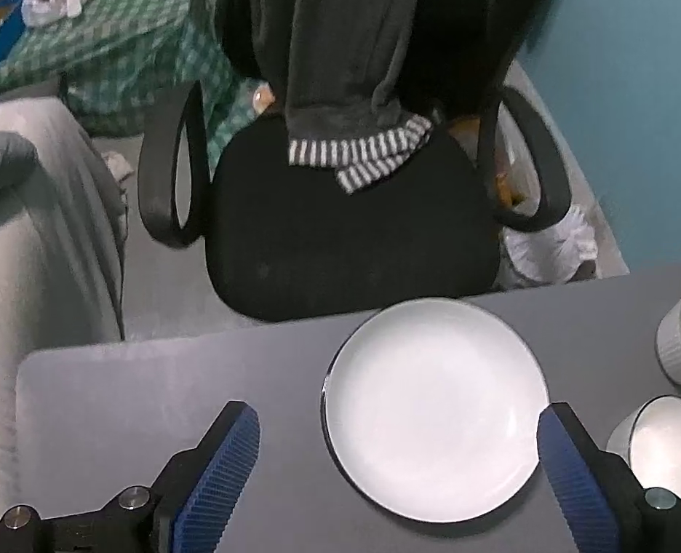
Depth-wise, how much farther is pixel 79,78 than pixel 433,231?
0.377 m
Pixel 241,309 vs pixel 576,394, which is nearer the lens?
pixel 576,394
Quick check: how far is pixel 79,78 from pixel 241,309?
0.987 m
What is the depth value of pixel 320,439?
0.327 m
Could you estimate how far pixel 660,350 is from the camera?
0.371 m
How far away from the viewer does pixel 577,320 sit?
0.390 m
